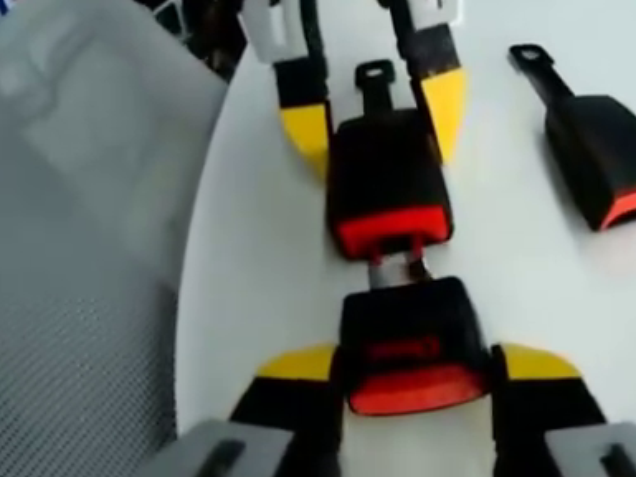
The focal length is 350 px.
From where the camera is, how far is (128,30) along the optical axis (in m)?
0.21

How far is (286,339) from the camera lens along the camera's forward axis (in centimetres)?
15.2

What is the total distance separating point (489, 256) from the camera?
137 mm

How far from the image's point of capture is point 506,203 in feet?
0.48

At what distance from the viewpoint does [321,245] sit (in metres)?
0.17

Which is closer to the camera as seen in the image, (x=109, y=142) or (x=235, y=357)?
(x=235, y=357)

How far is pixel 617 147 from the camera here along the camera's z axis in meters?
0.11

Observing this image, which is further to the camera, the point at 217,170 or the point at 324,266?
the point at 217,170

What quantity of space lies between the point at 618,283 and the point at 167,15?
180.4 centimetres

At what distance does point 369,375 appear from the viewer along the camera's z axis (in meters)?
0.10

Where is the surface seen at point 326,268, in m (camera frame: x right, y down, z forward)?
(0.004, 0.014, 0.163)

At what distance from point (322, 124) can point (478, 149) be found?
83mm

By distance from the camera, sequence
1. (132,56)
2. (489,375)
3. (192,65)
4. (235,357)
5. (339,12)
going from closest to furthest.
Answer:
(489,375) → (235,357) → (132,56) → (192,65) → (339,12)

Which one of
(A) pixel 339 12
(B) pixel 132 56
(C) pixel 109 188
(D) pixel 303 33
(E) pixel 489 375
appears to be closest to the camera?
(E) pixel 489 375

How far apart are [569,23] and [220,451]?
1.144ft

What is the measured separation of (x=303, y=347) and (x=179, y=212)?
141mm

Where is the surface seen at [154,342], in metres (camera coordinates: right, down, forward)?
(-0.101, 0.063, 0.187)

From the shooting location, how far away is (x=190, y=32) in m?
1.35

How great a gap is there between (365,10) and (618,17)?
25.8 cm

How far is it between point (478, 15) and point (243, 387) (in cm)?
32.1

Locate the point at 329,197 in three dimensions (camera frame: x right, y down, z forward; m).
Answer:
(0.005, -0.017, 0.145)

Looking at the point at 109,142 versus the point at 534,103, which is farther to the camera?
the point at 109,142

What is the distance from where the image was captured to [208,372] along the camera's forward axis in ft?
0.52
